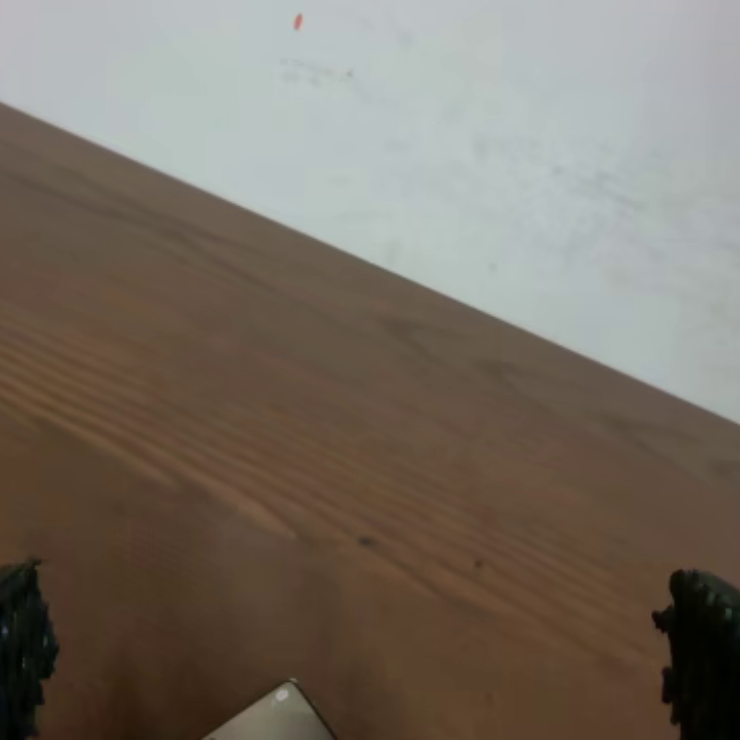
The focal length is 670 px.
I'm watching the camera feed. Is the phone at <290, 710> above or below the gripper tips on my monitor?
Below

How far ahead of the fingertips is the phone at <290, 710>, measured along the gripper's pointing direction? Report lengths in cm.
About 10.0 cm

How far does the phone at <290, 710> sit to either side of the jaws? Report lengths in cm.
3.2 cm to the left

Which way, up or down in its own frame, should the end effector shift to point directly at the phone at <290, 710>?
Down

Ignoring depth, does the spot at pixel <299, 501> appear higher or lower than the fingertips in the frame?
Higher

